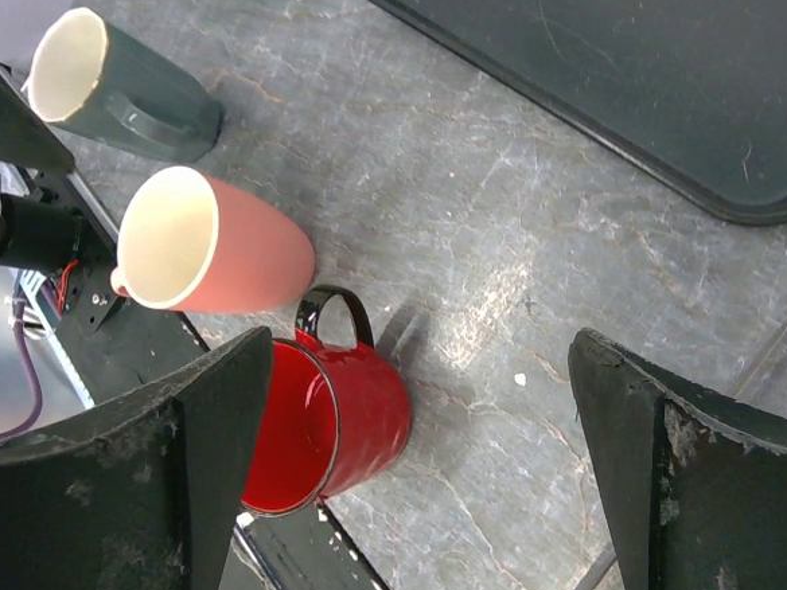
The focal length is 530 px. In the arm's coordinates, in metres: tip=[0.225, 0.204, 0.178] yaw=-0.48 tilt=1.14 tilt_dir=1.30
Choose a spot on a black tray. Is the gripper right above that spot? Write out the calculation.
Black tray: at (710, 66)
Going straight down, the gripper lands at: (544, 364)
Offset right in the image ≈ 0.103 m
Offset up in the image ≈ 0.156 m
Image right, in the arm's axes = (cos(yaw), sin(yaw)) = (cos(-0.48), sin(-0.48)) = (0.887, -0.462)
Image up, in the arm's axes = (-sin(yaw), cos(yaw)) = (0.462, 0.887)
Move = offset right × image right + offset up × image up = 0.103 × (0.887, -0.462) + 0.156 × (0.462, 0.887) = (0.163, 0.091) m
Goal = tip + move = (0.225, 0.204) + (0.163, 0.091) = (0.388, 0.295) m
Distance to move = √(0.163² + 0.091²) = 0.187 m
Lined up (within 0.02 m)? 0.187 ≥ 0.02, so no
